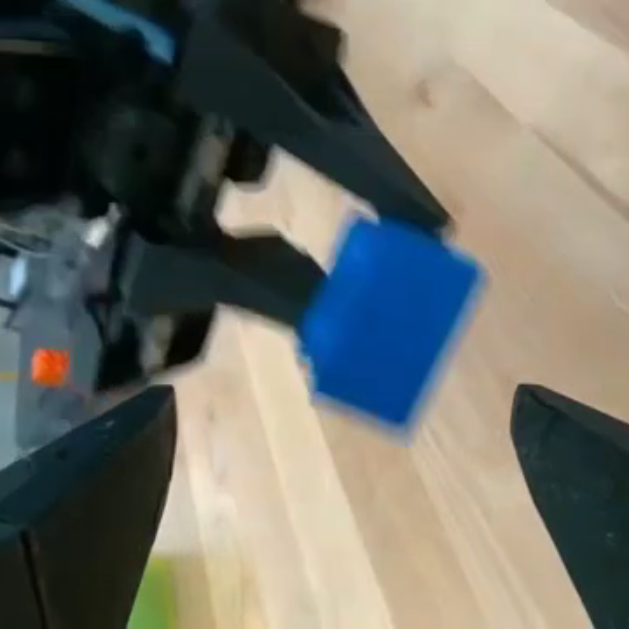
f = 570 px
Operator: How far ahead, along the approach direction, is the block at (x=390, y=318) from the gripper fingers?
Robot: About 0.015m, forward only.
